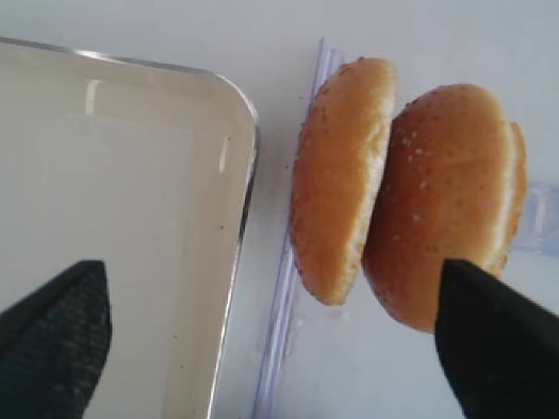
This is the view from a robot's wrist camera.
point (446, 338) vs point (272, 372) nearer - Point (446, 338).
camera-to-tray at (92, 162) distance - 25.1cm.
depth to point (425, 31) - 24.5cm.
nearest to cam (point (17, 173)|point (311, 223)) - Point (311, 223).
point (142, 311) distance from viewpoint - 26.1cm.
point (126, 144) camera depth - 25.0cm.
